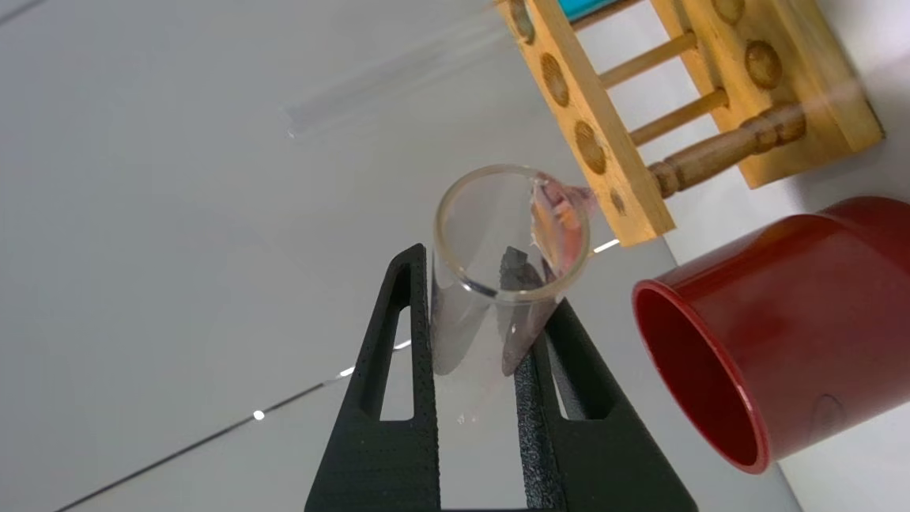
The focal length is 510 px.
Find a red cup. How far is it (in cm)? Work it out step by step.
Location: (786, 323)
Edges: (766, 227), (853, 424)
Span in pixels = √((853 - 766)² + (424 - 227)²) = 215 px
Actual span ≈ 7.5 cm
Distance = focal length · actual span / span in pixels = 510 · 7.5 / 215 = 17.8 cm
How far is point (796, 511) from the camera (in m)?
0.392
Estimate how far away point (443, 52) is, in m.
0.411
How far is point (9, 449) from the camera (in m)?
0.421
